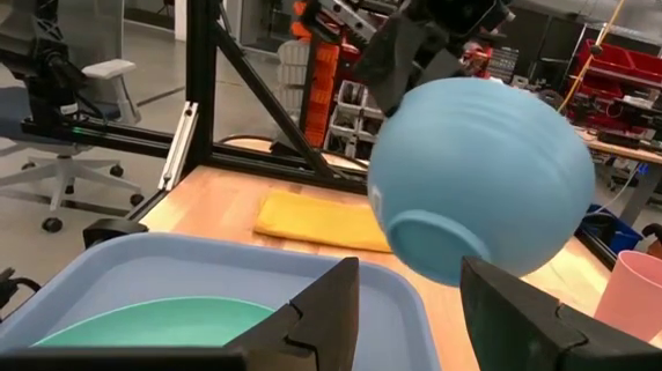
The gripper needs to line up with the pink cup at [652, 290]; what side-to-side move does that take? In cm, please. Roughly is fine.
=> right by 29 centimetres
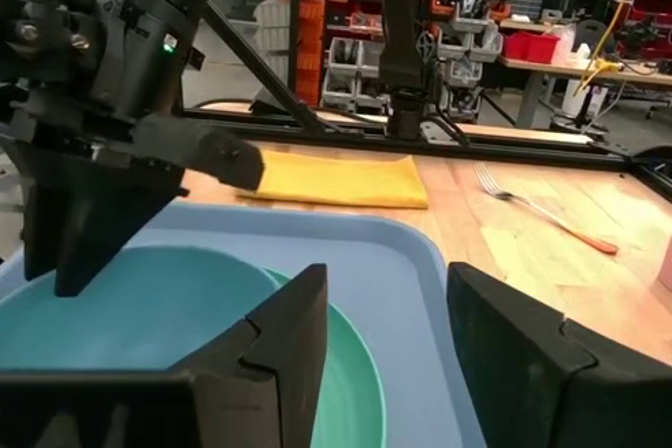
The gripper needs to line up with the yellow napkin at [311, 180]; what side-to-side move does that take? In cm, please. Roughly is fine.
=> left by 5 centimetres
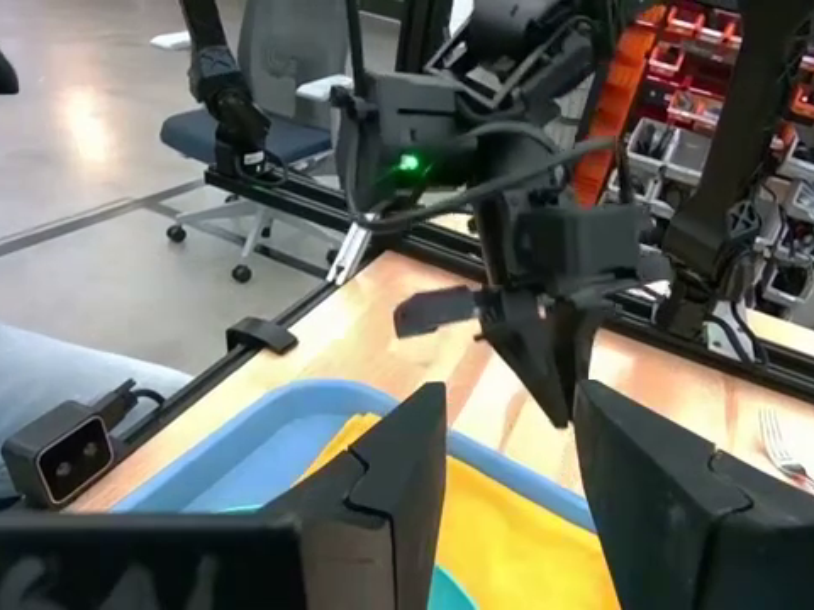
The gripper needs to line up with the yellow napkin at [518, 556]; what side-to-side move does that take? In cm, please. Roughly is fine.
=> right by 3 centimetres
